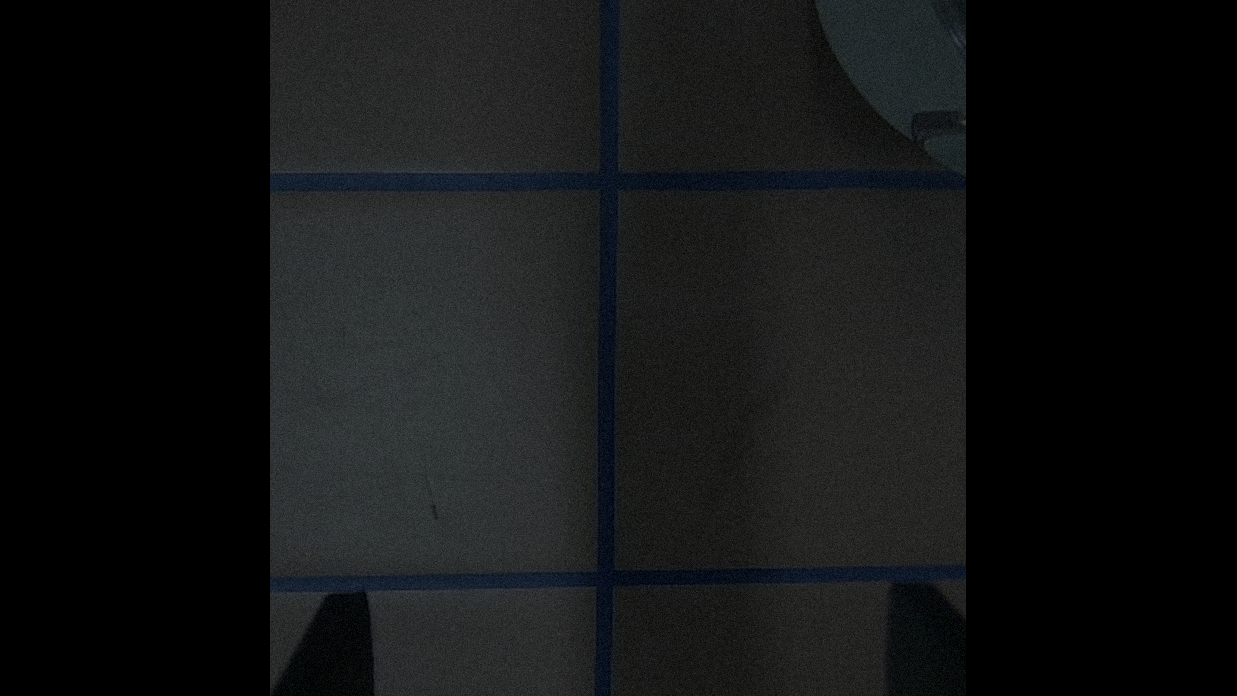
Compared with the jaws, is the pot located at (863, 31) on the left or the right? right
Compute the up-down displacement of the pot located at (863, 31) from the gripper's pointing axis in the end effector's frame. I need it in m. up by 0.157 m
